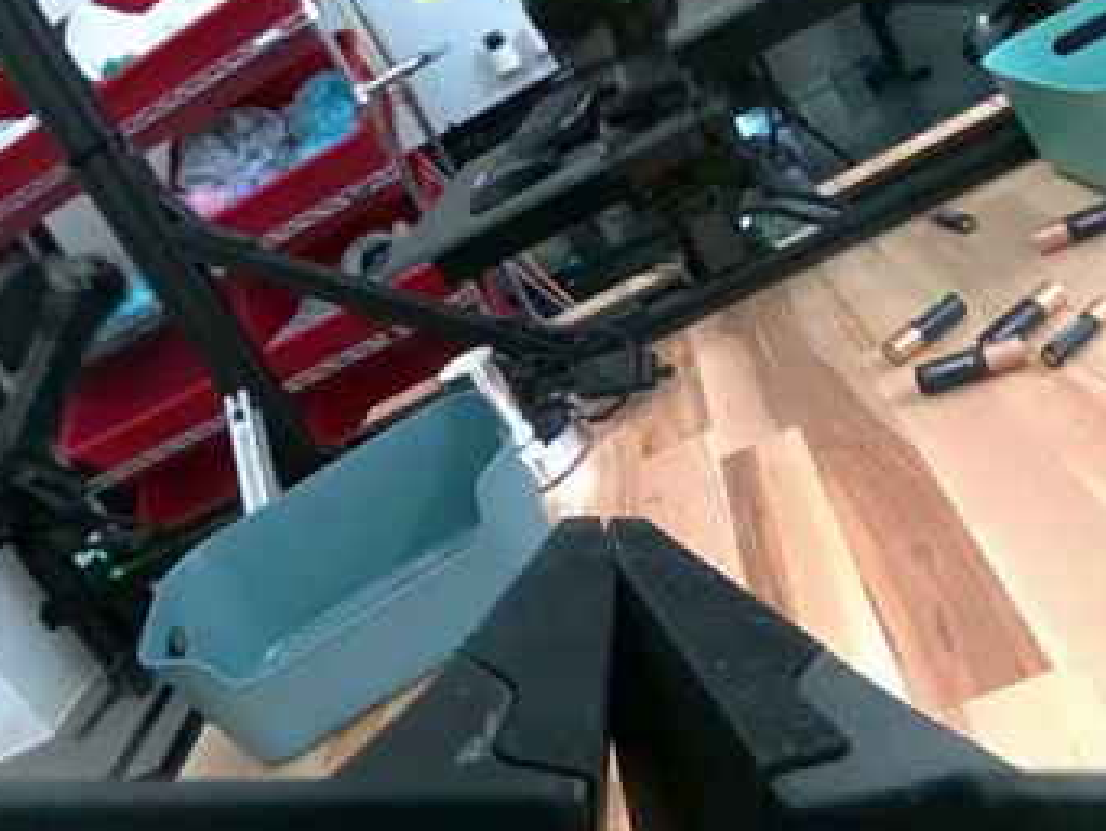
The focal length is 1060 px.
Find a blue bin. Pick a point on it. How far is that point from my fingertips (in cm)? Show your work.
Where the fingertips would meet: at (622, 563), depth: about 10.9 cm
Blue bin: at (384, 553), depth: about 63.7 cm
Ahead = object depth - fingertip depth = 63.7 - 10.9 = 52.8 cm
Right of the fingertips: about -9.2 cm
Down from the fingertips: about 8.4 cm
Straight-line distance = sqrt(ahead^2 + right^2 + down^2) = sqrt(52.8^2 + (-9.2)^2 + 8.4^2) = 54.2 cm
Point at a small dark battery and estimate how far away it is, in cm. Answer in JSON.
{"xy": [1033, 313], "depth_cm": 49.9}
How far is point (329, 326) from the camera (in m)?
2.495
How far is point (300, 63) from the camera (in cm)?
246.4
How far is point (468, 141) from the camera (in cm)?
305.7
